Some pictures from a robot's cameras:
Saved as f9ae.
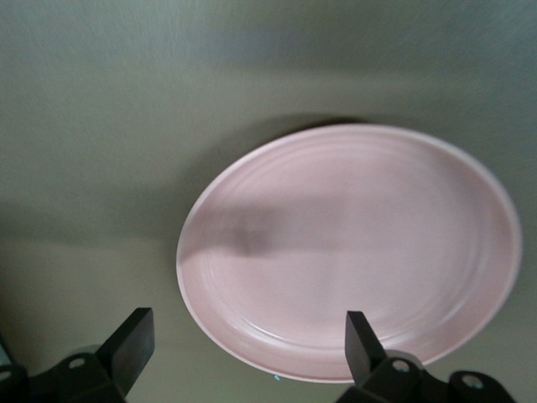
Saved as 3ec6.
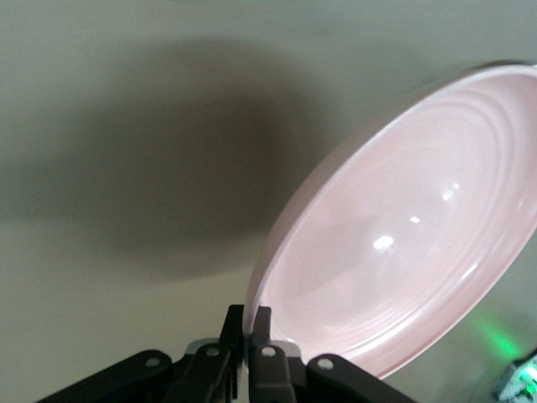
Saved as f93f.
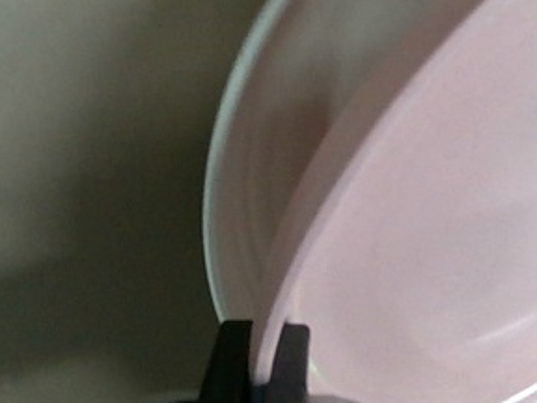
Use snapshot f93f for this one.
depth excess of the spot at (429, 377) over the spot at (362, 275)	1.1 inches
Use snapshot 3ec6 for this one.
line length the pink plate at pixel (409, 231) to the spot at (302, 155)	4.8 inches
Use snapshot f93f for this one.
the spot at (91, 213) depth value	7.6 inches
